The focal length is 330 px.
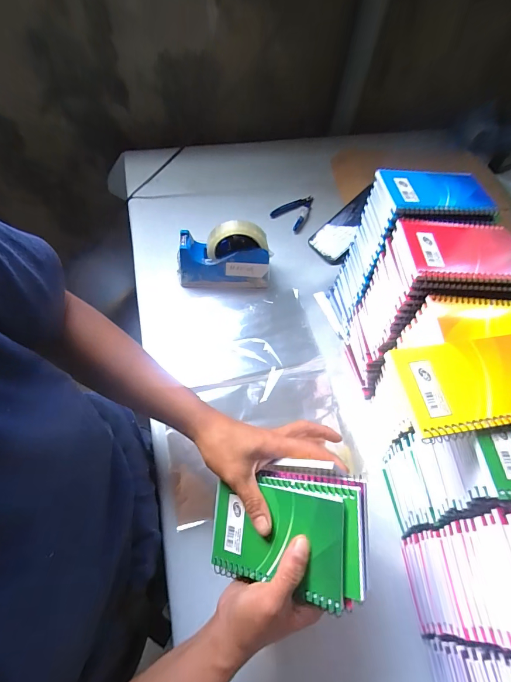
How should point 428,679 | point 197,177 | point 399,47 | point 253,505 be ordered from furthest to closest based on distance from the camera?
point 399,47, point 197,177, point 428,679, point 253,505

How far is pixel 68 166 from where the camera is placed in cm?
87.3

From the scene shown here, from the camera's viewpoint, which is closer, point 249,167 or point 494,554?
point 494,554

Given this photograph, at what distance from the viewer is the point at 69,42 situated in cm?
67.3

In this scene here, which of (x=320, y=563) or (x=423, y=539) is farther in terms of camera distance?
(x=423, y=539)

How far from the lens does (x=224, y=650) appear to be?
270 mm

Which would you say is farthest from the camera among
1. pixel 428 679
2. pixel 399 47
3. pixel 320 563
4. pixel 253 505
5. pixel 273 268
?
pixel 399 47

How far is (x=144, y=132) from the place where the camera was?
844 mm

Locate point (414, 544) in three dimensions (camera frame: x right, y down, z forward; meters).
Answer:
(0.187, 0.239, 0.393)

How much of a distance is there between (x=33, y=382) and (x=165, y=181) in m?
0.64

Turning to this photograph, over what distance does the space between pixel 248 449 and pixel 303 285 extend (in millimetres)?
375

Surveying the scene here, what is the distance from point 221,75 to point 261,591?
3.043 ft

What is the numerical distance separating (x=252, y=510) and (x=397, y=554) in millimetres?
235

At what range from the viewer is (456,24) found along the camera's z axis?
82.5cm

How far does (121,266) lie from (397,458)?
96.7 cm

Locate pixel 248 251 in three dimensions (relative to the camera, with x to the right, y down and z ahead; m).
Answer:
(-0.011, -0.149, 0.549)

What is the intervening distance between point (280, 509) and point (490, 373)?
0.757ft

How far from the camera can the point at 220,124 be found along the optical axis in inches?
33.06

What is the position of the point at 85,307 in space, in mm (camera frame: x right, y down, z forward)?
(-184, -36, 357)

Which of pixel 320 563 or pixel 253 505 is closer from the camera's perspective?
pixel 320 563

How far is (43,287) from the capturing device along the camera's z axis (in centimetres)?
29.3

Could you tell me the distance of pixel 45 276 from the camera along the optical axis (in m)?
0.30

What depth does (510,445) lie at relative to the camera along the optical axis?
280 millimetres
